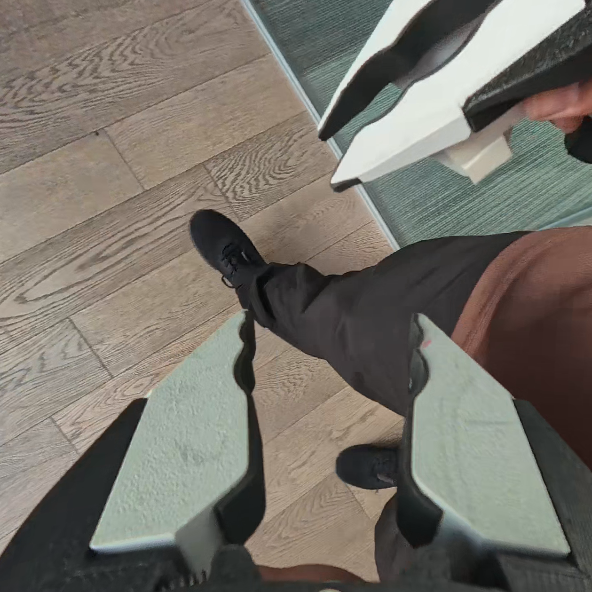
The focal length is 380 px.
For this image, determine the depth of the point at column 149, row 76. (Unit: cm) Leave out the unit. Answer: 104.0
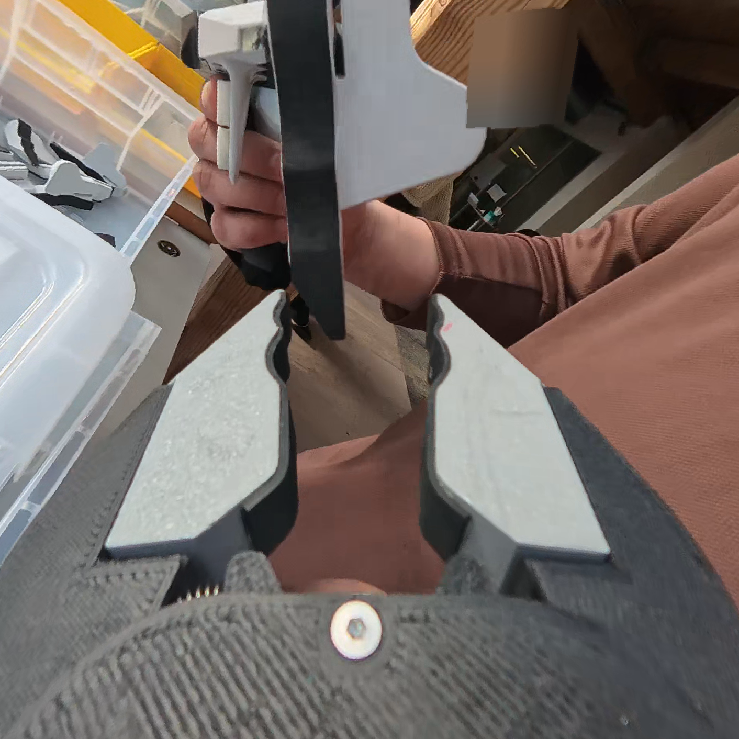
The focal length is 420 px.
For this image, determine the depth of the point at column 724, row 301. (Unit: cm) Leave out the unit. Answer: 22.5
